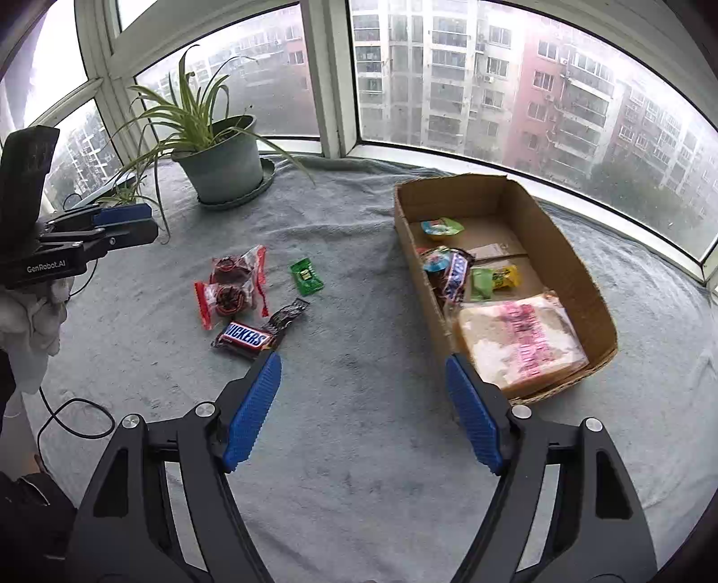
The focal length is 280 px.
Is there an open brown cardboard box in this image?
Yes.

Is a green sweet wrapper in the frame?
Yes.

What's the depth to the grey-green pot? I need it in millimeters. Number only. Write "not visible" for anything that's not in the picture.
341

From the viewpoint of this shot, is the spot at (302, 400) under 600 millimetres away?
Yes.

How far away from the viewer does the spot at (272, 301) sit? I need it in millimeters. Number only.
289

